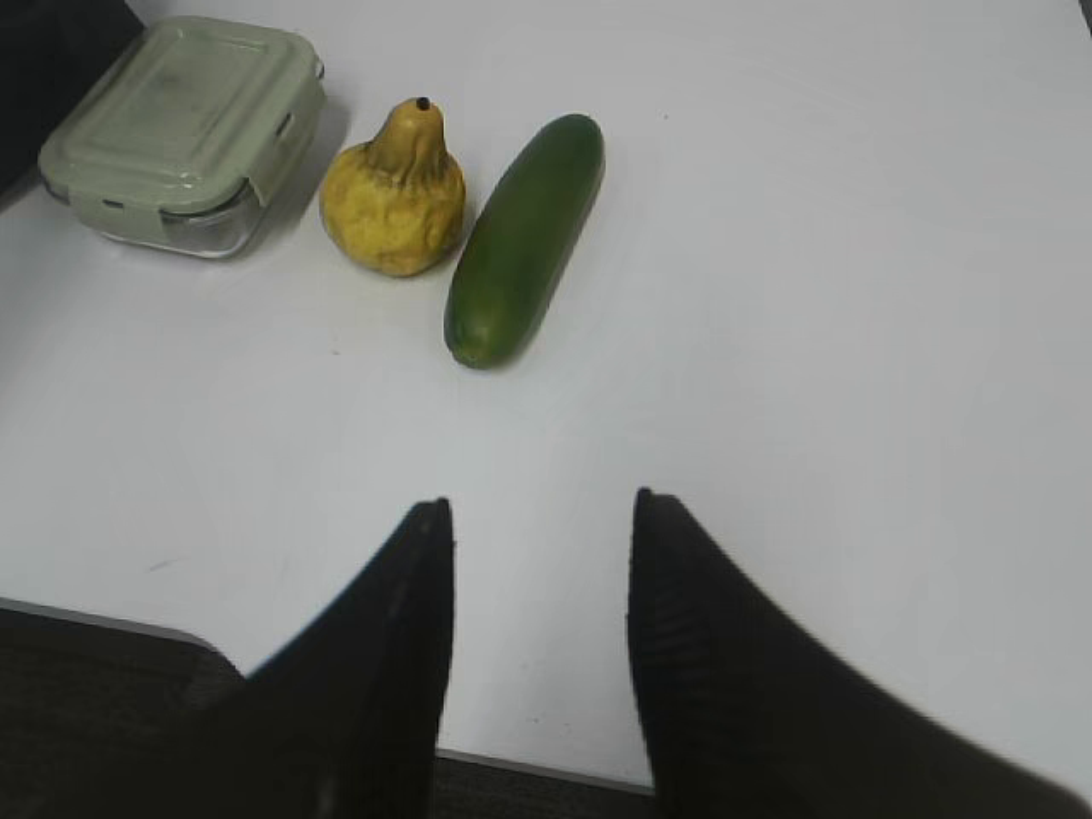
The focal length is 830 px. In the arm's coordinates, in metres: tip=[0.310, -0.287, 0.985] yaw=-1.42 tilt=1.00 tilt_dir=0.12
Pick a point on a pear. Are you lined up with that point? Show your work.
Pear: pixel (394, 191)
Going straight down, the gripper lands at: (505, 776)
Offset right in the image ≈ -0.056 m
Offset up in the image ≈ 0.243 m
Image right, in the arm's axes = (cos(yaw), sin(yaw)) = (cos(-1.42), sin(-1.42)) = (0.150, -0.989)
Image up, in the arm's axes = (-sin(yaw), cos(yaw)) = (0.989, 0.150)
Move = offset right * image right + offset up * image up = -0.056 * (0.150, -0.989) + 0.243 * (0.989, 0.150) = (0.232, 0.092) m
Target = tip + move = (0.310, -0.287) + (0.232, 0.092) = (0.542, -0.195) m
Distance to move = sqrt(0.232^2 + 0.092^2) = 0.250 m
Lined up (within 0.02 m)? 0.250 >= 0.02, so no
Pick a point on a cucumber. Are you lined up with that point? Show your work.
Cucumber: pixel (524, 236)
Going straight down, the gripper lands at: (505, 776)
Offset right in the image ≈ 0.005 m
Offset up in the image ≈ 0.234 m
Image right, in the arm's axes = (cos(yaw), sin(yaw)) = (cos(-1.42), sin(-1.42)) = (0.150, -0.989)
Image up, in the arm's axes = (-sin(yaw), cos(yaw)) = (0.989, 0.150)
Move = offset right * image right + offset up * image up = 0.005 * (0.150, -0.989) + 0.234 * (0.989, 0.150) = (0.232, 0.030) m
Target = tip + move = (0.310, -0.287) + (0.232, 0.030) = (0.542, -0.257) m
Distance to move = sqrt(0.232^2 + 0.030^2) = 0.234 m
Lined up (within 0.02 m)? 0.234 >= 0.02, so no
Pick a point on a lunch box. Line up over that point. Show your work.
Lunch box: pixel (185, 135)
Going straight down, the gripper lands at: (505, 776)
Offset right in the image ≈ -0.158 m
Offset up in the image ≈ 0.274 m
Image right, in the arm's axes = (cos(yaw), sin(yaw)) = (cos(-1.42), sin(-1.42)) = (0.150, -0.989)
Image up, in the arm's axes = (-sin(yaw), cos(yaw)) = (0.989, 0.150)
Move = offset right * image right + offset up * image up = -0.158 * (0.150, -0.989) + 0.274 * (0.989, 0.150) = (0.247, 0.197) m
Target = tip + move = (0.310, -0.287) + (0.247, 0.197) = (0.557, -0.090) m
Distance to move = sqrt(0.247^2 + 0.197^2) = 0.316 m
Lined up already (within 0.02 m)? 0.316 >= 0.02, so no
